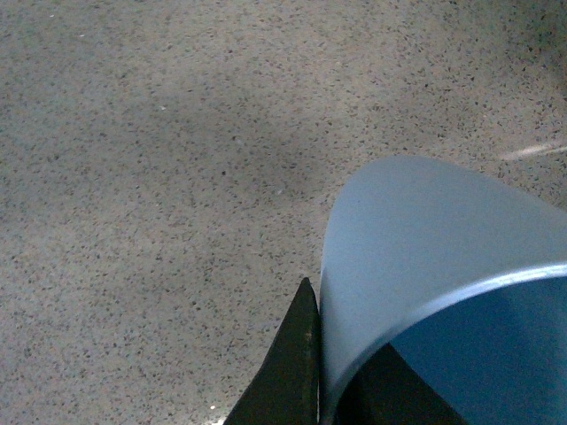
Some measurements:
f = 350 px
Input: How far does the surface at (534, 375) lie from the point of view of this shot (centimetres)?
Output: 11.0 cm
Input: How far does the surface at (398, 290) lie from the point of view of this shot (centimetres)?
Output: 6.6 cm
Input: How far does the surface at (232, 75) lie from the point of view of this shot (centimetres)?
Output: 24.9 cm
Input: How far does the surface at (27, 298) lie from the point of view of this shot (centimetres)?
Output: 25.4 cm
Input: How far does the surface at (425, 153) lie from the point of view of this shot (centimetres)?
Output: 23.8 cm
